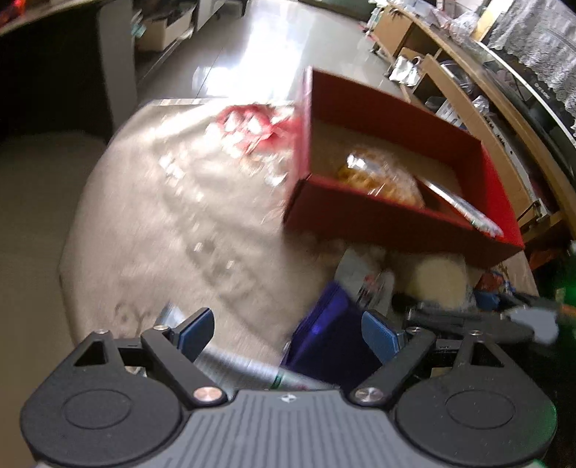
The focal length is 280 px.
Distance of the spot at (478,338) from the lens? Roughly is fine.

Depth: 78 millimeters.

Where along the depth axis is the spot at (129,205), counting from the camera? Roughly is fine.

Depth: 209 millimeters.

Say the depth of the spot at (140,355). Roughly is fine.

Maybe 81 millimeters.

